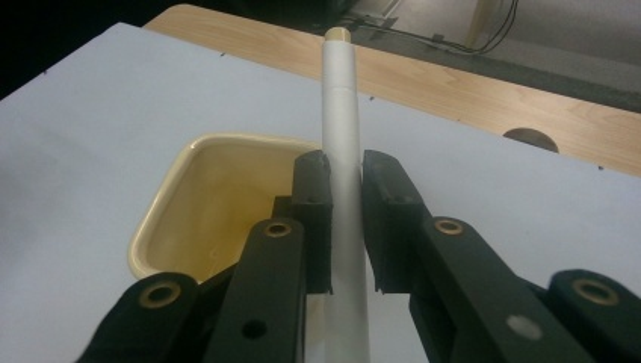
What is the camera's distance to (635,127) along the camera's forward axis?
307mm

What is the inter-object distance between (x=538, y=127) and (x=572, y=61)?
1373mm

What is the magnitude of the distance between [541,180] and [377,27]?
1515mm

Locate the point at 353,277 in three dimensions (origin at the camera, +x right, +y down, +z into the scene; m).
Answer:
(0.009, 0.026, 0.087)

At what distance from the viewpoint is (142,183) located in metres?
0.301

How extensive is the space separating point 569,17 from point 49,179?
198.7 centimetres

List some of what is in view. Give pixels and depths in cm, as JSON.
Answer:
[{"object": "white pen", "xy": [343, 174], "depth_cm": 9.9}]

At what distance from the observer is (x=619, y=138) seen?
0.991ft

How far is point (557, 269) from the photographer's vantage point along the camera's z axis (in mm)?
222

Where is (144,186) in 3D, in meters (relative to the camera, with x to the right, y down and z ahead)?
(-0.161, 0.005, 0.299)

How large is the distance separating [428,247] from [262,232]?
3.6 centimetres

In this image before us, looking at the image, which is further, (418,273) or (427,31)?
(427,31)

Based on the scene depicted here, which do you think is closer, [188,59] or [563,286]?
[563,286]

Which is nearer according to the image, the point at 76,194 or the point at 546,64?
the point at 76,194

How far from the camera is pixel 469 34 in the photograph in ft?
4.633

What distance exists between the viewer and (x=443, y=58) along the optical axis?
1.409m

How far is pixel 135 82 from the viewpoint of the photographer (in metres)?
0.390

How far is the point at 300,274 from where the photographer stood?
0.061 meters
